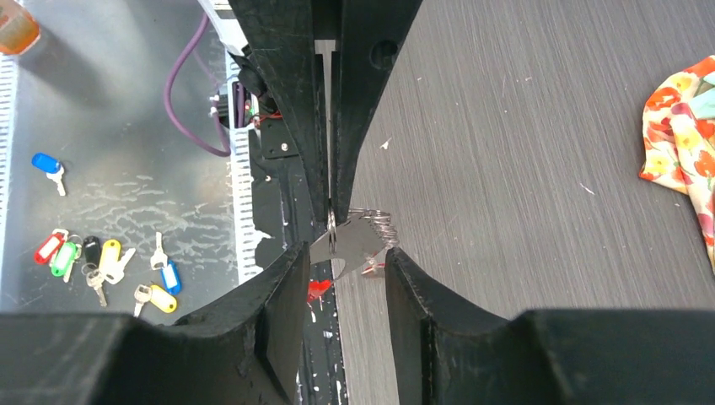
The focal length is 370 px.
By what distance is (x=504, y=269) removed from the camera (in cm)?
49.2

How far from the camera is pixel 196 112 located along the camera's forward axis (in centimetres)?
55.5

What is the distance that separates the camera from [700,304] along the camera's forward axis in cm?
47.4

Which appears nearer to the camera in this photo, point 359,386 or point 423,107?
point 359,386

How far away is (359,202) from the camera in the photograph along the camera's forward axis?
0.519 meters

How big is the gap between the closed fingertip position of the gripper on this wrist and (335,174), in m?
0.033

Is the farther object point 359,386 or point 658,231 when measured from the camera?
point 658,231

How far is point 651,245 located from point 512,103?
0.898 feet

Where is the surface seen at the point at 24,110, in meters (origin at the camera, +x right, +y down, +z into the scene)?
(-0.514, -0.150, 0.564)

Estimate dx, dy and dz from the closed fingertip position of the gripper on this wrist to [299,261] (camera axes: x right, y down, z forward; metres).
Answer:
(-0.016, 0.001, -0.023)

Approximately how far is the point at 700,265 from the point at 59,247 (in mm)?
881

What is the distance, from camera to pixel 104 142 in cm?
54.8

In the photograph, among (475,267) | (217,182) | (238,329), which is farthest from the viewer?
(217,182)

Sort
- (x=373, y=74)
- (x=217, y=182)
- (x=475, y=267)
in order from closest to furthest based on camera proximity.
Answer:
(x=373, y=74), (x=475, y=267), (x=217, y=182)

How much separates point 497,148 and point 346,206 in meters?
0.444

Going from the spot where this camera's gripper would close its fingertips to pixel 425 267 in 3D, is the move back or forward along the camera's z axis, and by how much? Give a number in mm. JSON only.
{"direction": "forward", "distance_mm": 346}

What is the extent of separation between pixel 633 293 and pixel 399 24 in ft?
1.817

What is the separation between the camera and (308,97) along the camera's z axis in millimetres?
111

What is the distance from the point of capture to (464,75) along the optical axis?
0.558m

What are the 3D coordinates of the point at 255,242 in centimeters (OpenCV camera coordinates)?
(-13.5, 4.9, 50.6)

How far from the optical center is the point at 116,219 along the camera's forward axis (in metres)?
0.519

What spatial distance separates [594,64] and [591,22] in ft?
0.250

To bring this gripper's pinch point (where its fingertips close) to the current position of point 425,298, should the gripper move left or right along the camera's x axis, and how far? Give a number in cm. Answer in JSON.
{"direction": "right", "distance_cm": 2.1}

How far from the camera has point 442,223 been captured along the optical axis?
20.00 inches

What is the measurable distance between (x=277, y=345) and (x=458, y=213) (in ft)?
1.488

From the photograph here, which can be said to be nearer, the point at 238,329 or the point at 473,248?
the point at 238,329

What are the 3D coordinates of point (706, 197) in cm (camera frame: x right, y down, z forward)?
(46.7, -1.3, 47.7)
